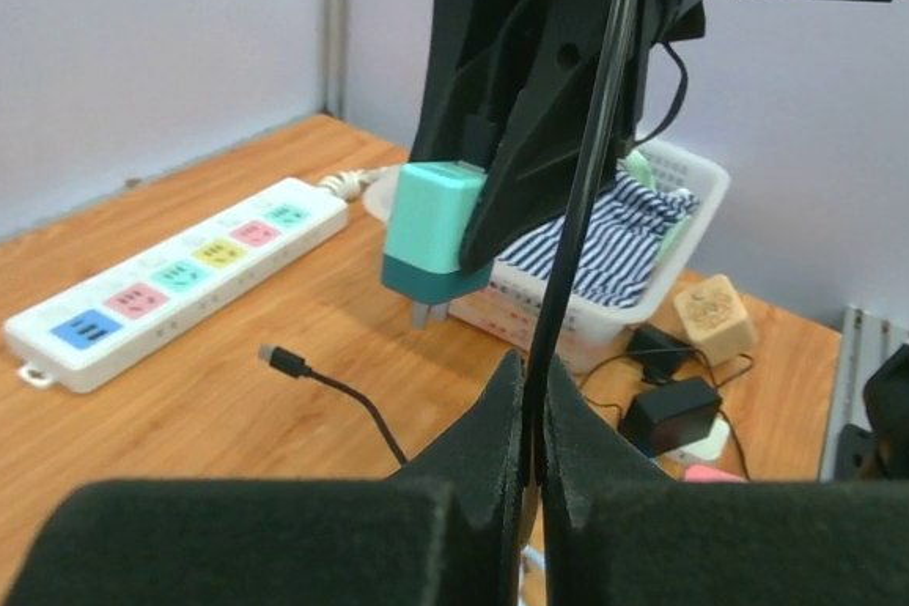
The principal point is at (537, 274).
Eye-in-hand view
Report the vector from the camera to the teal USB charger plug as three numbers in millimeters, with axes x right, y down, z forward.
(-32, -28, 224)

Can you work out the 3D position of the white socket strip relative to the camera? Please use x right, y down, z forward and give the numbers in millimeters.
(-329, 42, 492)

